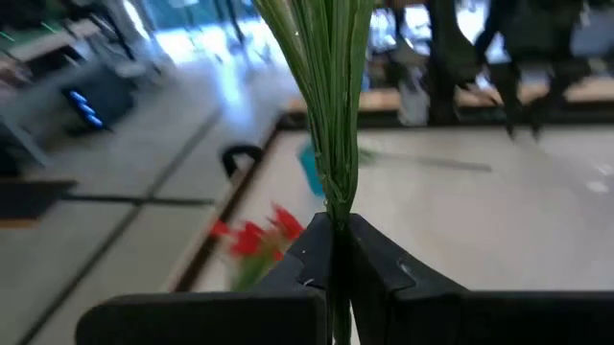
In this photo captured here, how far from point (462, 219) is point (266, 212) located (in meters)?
0.317

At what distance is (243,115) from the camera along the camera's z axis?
2.755 m

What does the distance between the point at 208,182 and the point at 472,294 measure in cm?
215.3

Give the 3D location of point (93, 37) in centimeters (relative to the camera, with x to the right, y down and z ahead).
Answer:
(-216.0, -137.5, 306.6)

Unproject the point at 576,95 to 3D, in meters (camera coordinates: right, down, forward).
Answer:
(0.539, -0.163, 0.623)

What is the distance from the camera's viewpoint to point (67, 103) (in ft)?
9.594

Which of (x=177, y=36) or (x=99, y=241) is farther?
(x=177, y=36)

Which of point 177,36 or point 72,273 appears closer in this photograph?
point 72,273

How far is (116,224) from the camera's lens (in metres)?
1.900

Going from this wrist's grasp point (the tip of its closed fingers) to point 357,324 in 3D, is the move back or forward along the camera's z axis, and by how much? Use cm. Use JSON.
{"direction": "back", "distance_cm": 2.6}

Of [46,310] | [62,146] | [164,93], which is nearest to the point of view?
[46,310]

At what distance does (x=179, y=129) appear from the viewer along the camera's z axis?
2.764 meters

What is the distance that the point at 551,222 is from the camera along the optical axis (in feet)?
1.402

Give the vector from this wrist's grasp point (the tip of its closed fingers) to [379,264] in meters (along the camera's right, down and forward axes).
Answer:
(0.005, 0.001, -0.041)

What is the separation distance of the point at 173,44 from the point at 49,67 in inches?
87.63

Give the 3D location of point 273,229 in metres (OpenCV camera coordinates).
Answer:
(-0.055, 0.082, 0.474)

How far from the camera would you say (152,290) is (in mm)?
1476

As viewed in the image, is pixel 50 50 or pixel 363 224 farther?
pixel 50 50

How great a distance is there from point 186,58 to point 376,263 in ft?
16.301

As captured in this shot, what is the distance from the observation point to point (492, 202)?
1.551 feet

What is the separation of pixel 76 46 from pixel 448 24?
3.522m

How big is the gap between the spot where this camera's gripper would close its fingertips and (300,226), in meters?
0.372

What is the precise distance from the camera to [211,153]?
2.351m

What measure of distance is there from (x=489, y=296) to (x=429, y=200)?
0.496 metres

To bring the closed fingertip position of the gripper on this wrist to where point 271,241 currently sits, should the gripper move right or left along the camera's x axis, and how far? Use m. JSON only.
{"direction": "left", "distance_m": 0.068}

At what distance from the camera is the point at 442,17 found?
1.751ft

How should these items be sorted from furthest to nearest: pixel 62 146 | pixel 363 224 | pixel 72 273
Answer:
1. pixel 62 146
2. pixel 72 273
3. pixel 363 224
